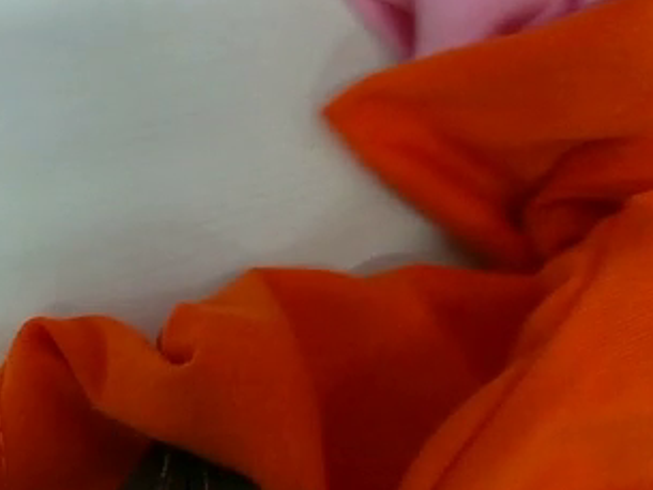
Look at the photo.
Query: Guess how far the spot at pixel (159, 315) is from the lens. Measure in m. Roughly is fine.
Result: ~0.15 metres
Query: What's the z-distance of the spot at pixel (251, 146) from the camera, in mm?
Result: ~160 millimetres
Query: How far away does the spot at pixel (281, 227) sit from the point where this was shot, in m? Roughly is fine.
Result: ~0.16 metres
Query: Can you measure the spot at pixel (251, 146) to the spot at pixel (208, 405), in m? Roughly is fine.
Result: ~0.06 metres
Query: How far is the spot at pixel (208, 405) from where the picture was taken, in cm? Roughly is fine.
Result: ~12 centimetres
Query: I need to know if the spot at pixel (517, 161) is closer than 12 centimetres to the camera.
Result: no
